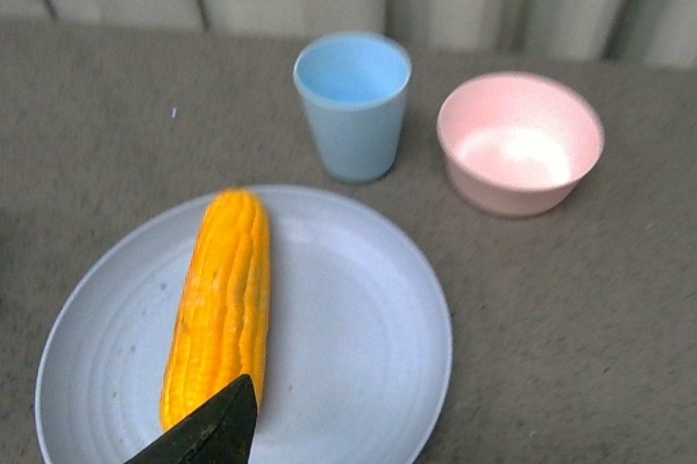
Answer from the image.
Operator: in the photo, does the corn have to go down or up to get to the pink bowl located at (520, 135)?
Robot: up
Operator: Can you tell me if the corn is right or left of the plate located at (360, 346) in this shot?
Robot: left
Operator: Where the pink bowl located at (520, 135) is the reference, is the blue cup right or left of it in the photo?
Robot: left
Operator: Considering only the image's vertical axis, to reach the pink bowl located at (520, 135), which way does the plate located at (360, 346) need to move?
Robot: up
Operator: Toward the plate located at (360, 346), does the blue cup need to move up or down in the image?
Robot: down
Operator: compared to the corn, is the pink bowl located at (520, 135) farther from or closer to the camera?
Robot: farther
